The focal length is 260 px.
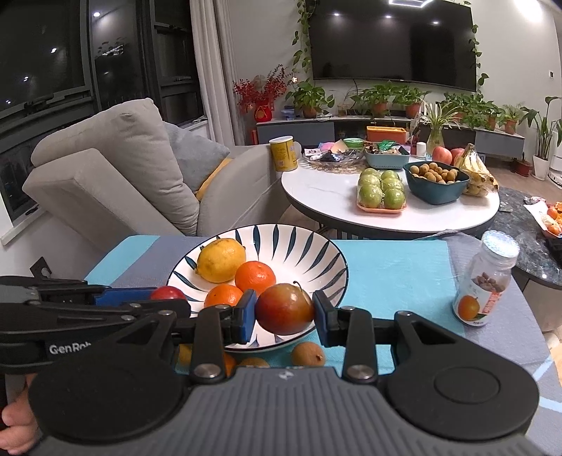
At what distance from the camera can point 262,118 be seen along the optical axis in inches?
89.20

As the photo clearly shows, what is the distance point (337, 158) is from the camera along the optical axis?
94.1 centimetres

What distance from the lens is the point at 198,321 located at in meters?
0.08

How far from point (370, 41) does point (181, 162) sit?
2.17 meters

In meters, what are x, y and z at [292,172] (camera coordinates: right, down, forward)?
(0.032, -0.216, 0.927)

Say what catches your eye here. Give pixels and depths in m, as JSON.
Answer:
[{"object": "lemon", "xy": [221, 259], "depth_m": 0.265}, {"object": "bowl", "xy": [316, 253], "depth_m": 0.293}]

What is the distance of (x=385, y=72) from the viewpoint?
1.93 meters

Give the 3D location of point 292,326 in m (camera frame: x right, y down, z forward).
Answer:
(0.004, 0.045, 0.120)

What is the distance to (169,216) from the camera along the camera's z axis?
0.61 metres

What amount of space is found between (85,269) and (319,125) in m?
2.04

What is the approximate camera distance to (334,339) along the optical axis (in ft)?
0.31

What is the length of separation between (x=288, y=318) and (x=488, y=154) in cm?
282.7

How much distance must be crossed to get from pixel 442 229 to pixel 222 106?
2.11 metres

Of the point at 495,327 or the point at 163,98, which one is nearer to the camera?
the point at 495,327

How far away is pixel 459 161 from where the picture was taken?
717 millimetres

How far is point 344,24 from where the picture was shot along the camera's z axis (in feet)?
5.74

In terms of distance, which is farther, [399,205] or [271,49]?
[271,49]

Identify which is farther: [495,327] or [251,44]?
[251,44]
